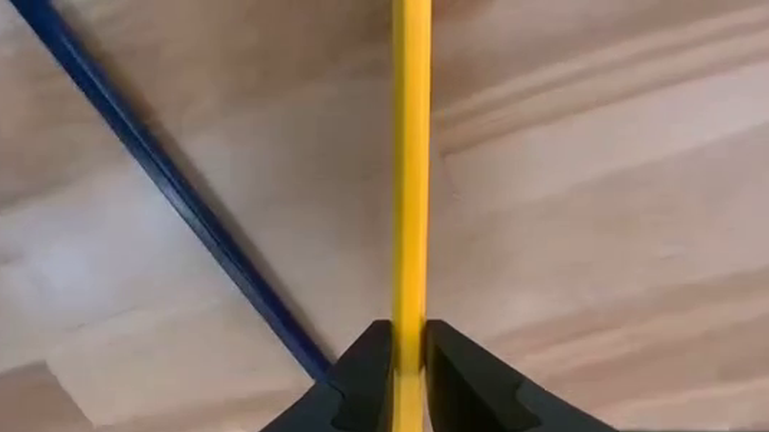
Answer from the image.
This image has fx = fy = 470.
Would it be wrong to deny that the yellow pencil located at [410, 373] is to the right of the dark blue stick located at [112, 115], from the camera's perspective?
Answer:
yes
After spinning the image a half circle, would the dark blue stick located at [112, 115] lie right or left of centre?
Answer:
right
